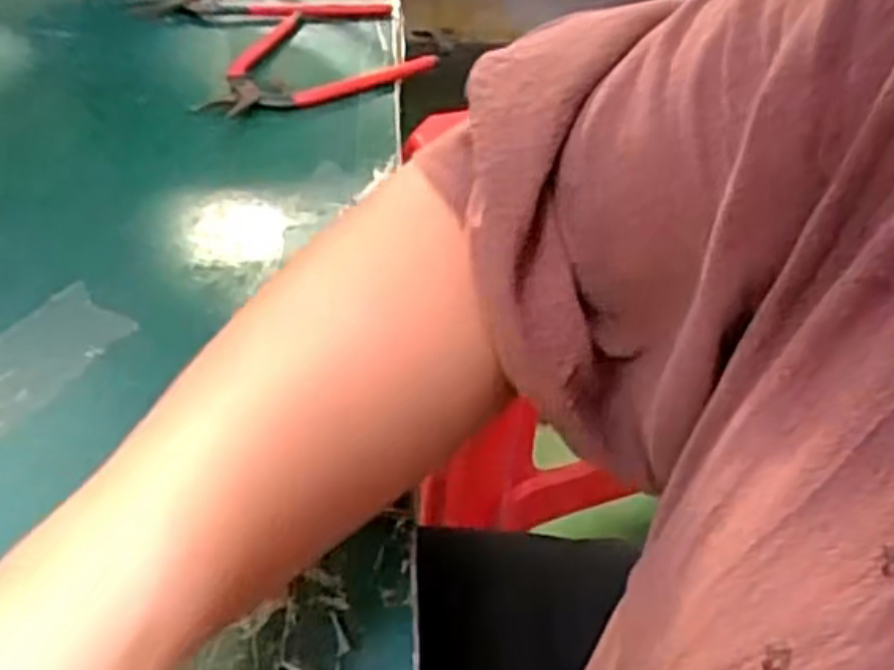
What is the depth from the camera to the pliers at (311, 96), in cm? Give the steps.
Edges: (194, 111), (437, 58)
True size parallel to the image plane: about 15.5 cm
Size in pixels = sqrt((437 - 194)^2 + (111 - 58)^2) = 249 px
Focal length: about 960 px
Depth = focal length * true size / size in pixels = 960 * 15.5 / 249 = 59.8 cm
